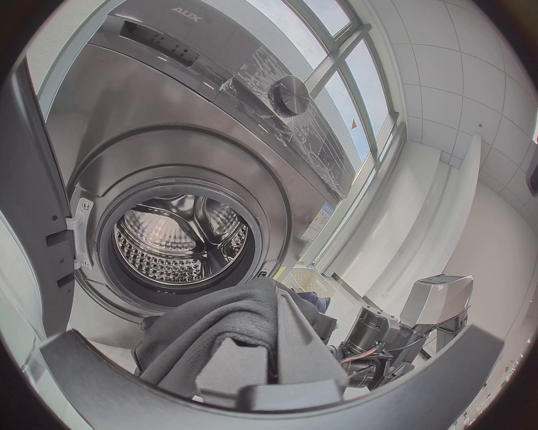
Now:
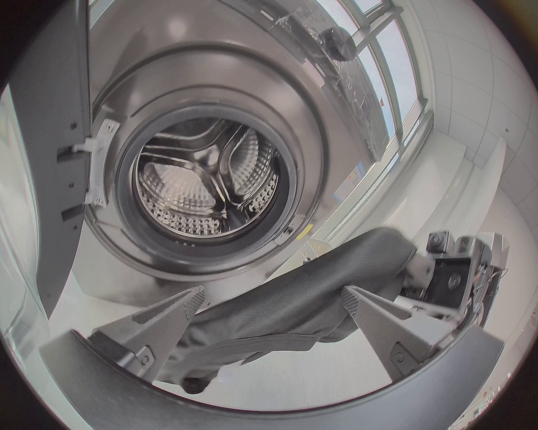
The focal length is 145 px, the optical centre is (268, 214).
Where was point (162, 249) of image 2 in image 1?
[143, 301]
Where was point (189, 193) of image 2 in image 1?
[169, 235]
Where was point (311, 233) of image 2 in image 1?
[285, 273]
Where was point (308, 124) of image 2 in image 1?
[265, 184]
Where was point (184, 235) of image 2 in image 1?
[165, 284]
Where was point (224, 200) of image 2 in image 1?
[203, 241]
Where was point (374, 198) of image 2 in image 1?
[356, 216]
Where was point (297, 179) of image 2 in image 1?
[261, 232]
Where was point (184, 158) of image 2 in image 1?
[160, 207]
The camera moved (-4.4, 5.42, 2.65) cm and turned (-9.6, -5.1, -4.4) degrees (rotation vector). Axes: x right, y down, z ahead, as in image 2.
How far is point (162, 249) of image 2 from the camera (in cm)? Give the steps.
In image 1: (143, 301)
Lens distortion: too large to triangulate
Estimated depth: about 25.0 cm
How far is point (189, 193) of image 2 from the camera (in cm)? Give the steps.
In image 1: (169, 235)
Lens distortion: too large to triangulate
Estimated depth: about 48.8 cm
